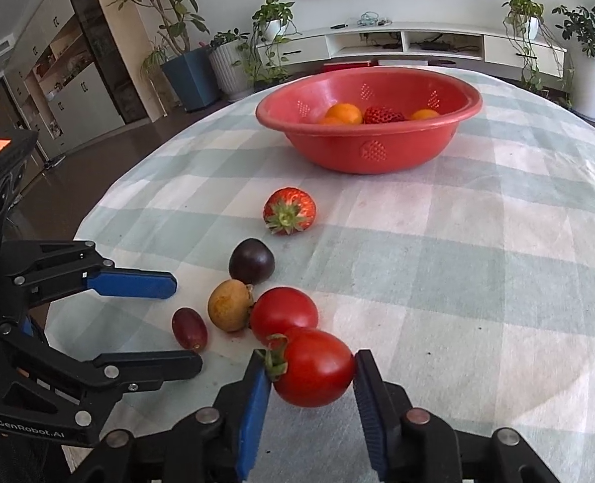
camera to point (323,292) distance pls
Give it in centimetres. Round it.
Approx. 17 centimetres.

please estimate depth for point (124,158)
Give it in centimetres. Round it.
Approx. 223 centimetres.

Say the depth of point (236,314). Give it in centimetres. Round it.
Approx. 15 centimetres.

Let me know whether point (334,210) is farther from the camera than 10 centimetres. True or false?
True.

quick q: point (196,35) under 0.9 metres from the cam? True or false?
False.

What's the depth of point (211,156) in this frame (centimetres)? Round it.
Approx. 34 centimetres.

